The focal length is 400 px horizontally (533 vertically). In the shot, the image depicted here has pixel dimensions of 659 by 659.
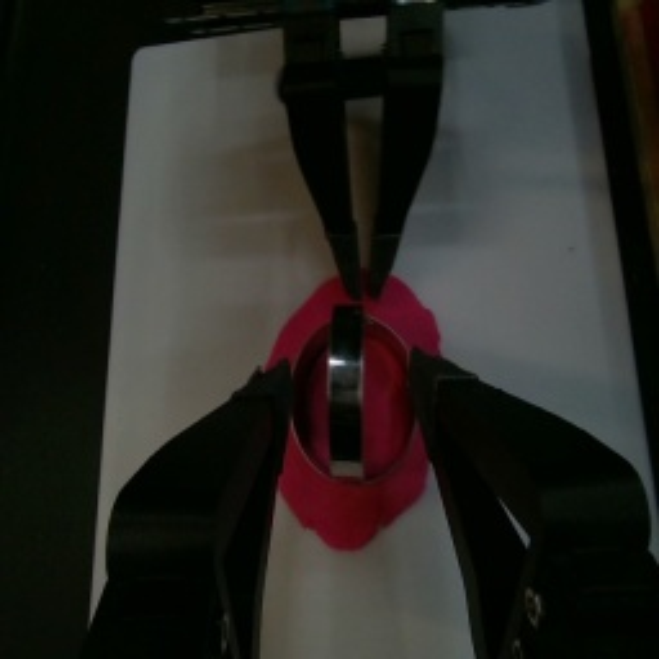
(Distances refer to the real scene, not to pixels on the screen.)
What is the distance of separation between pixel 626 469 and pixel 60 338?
0.848ft

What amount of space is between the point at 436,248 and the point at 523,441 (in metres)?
0.135

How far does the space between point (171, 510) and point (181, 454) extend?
0.048 ft

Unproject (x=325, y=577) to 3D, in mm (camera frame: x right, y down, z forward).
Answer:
(-1, 86, 185)

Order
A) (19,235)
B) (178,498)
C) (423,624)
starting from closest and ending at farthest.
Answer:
(178,498) < (423,624) < (19,235)

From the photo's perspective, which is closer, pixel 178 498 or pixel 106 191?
pixel 178 498

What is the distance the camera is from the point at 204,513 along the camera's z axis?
71mm

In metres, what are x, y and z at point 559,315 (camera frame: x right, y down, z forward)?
(0.112, -0.005, 0.193)

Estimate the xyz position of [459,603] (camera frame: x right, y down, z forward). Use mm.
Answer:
(58, 90, 176)

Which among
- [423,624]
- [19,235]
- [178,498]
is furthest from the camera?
[19,235]

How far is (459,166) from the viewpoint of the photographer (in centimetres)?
21.4

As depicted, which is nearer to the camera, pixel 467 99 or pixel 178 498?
pixel 178 498

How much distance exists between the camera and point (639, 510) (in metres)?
0.070

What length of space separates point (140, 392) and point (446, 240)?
0.565 ft

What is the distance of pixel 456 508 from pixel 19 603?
223mm

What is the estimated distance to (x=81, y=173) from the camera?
246 mm

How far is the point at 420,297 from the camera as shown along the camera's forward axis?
0.204 metres

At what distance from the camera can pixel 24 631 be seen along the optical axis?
200 mm

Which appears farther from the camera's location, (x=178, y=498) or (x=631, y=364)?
(x=631, y=364)

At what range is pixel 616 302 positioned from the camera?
19.0 centimetres

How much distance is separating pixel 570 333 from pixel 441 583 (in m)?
0.106

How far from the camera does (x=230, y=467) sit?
81 mm

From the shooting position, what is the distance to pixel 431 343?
0.638 feet
